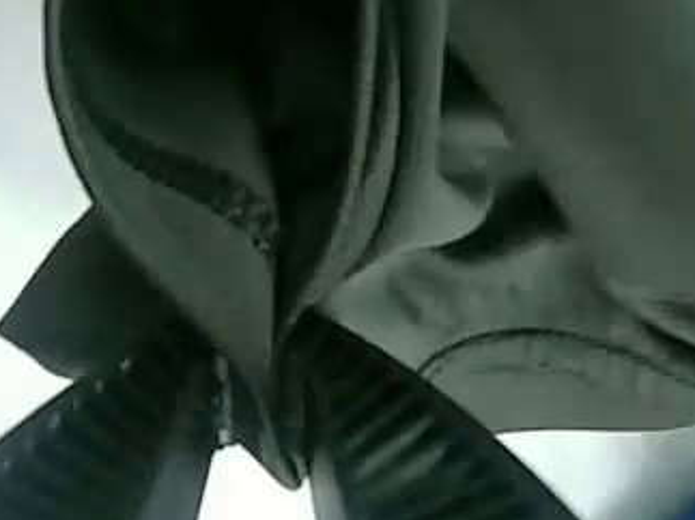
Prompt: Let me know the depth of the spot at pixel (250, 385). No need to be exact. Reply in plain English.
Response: The camera is separated from the spot at pixel (250, 385) by 0.13 metres.

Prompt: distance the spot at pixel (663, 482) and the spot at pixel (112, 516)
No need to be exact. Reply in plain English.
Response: Measured point to point, the spot at pixel (663, 482) and the spot at pixel (112, 516) are 0.19 metres apart.

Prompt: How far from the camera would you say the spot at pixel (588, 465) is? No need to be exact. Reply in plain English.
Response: The spot at pixel (588, 465) appears at a camera distance of 0.24 metres.

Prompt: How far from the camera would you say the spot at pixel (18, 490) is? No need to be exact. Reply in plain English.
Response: The depth at the spot at pixel (18, 490) is 0.09 metres.

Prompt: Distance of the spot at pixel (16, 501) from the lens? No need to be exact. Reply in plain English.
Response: The depth at the spot at pixel (16, 501) is 0.09 metres.

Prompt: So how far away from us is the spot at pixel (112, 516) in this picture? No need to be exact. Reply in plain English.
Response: Seen from the camera, the spot at pixel (112, 516) lies at a depth of 0.09 metres.

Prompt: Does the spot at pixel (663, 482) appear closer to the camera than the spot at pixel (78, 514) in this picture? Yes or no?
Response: no

